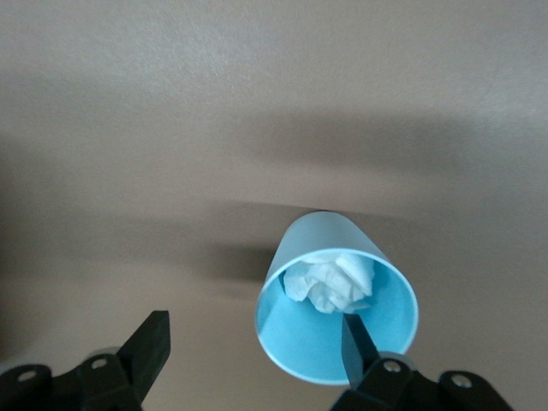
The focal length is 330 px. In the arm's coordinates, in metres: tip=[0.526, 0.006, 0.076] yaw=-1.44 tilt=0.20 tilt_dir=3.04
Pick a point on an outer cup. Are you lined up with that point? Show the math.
Outer cup: pixel (300, 337)
Going straight down, the gripper lands at: (256, 330)
Offset right in the picture ≈ 0.022 m
Offset up in the picture ≈ -0.018 m
Picture right, in the arm's axes = (cos(yaw), sin(yaw)) = (cos(-1.44), sin(-1.44)) = (0.130, -0.991)
Picture up, in the arm's axes = (-sin(yaw), cos(yaw)) = (0.991, 0.130)
Move = offset right * picture right + offset up * picture up = 0.022 * (0.130, -0.991) + (-0.018) * (0.991, 0.130) = (-0.015, -0.024) m
New position = tip + move = (0.526, 0.006) + (-0.015, -0.024) = (0.511, -0.018) m
Distance to move = sqrt((-0.015)^2 + (-0.024)^2) = 0.028 m
Lined up (within 0.02 m)? 0.028 >= 0.02, so no
